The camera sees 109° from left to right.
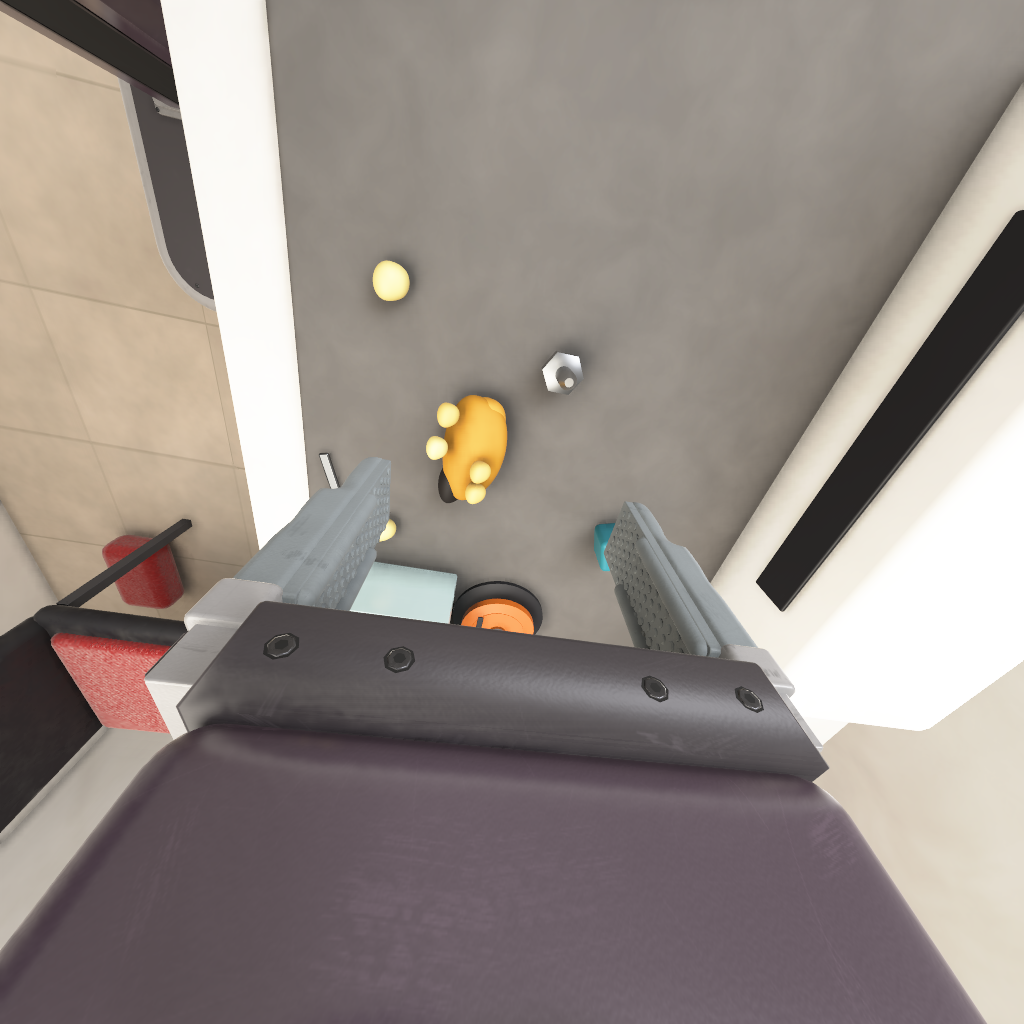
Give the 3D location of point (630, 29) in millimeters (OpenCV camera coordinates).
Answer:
(86, -348, 263)

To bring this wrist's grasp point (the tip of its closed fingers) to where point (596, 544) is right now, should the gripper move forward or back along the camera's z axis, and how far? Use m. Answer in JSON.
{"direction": "forward", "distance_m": 0.313}

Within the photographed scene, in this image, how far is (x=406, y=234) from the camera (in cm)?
32.2

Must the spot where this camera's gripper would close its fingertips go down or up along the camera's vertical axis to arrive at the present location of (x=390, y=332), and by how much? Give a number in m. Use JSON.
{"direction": "up", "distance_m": 0.177}

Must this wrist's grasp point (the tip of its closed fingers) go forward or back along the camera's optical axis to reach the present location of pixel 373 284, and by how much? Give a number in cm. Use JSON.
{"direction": "forward", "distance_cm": 17.1}

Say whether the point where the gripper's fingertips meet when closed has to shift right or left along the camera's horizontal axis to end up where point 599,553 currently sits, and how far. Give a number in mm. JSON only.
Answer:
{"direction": "right", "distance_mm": 111}

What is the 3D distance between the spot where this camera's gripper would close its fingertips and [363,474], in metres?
0.057

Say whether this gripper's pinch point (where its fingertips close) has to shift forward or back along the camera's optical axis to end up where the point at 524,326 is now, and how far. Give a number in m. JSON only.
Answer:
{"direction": "forward", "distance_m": 0.206}

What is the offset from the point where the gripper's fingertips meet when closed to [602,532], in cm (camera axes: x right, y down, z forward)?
(11.5, 2.6, 30.0)

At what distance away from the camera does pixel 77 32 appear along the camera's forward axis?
429mm

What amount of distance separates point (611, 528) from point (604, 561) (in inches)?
1.72

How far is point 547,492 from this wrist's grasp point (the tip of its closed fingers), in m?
0.303

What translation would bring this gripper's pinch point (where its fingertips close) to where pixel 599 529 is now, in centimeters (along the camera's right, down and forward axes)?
(11.3, 2.3, 30.7)

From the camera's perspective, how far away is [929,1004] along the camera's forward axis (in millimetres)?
36

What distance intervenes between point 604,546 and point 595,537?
1.40 inches

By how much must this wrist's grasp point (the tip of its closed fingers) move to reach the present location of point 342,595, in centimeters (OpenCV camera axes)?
(-4.7, 2.5, -4.6)

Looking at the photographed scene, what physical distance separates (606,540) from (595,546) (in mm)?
38

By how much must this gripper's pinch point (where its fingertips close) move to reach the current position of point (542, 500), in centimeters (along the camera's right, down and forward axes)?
(4.1, -1.4, 30.5)

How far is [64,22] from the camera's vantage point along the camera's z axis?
1.351 ft

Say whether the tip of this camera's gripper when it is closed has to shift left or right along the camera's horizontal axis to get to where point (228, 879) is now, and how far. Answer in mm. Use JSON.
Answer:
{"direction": "left", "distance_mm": 24}
